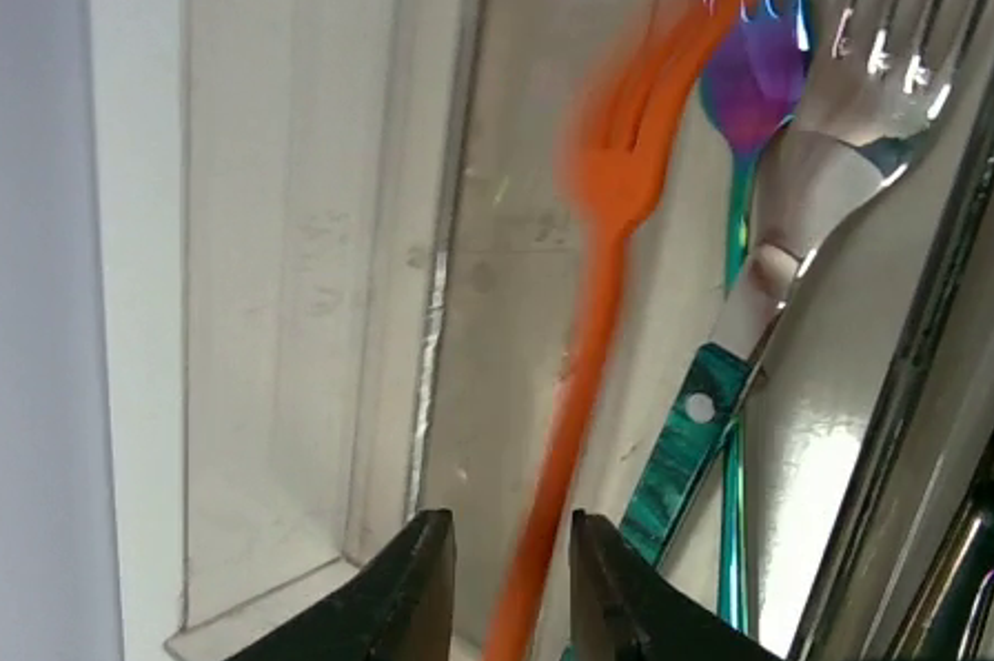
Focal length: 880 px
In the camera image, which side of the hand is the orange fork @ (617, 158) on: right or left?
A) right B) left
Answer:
A
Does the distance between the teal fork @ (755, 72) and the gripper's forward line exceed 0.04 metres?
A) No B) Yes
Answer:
B
